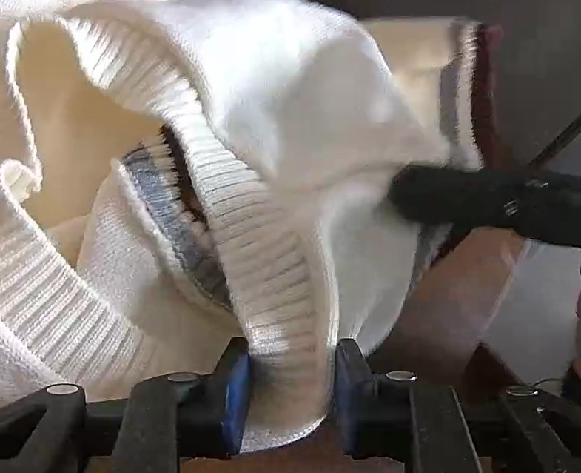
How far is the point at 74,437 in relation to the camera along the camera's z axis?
0.081 metres

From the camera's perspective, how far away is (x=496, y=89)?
0.445 m

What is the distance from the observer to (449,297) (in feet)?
1.015

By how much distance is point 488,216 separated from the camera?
0.183 meters

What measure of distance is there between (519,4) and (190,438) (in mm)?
431

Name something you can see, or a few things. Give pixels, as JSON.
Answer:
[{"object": "white knit sweater", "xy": [93, 63]}]

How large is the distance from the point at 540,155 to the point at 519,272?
144mm

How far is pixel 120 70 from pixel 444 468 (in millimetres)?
142

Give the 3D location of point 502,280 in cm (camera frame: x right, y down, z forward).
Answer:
(14.0, 2.9, 34.5)

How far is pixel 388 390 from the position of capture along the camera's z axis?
9.8 centimetres

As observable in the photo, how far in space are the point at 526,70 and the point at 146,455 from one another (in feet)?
1.462

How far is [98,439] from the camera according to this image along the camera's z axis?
3.40 inches

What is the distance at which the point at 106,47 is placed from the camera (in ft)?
0.520

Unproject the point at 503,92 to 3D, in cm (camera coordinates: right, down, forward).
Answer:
(18.4, -12.4, 44.3)

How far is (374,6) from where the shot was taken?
0.465 metres
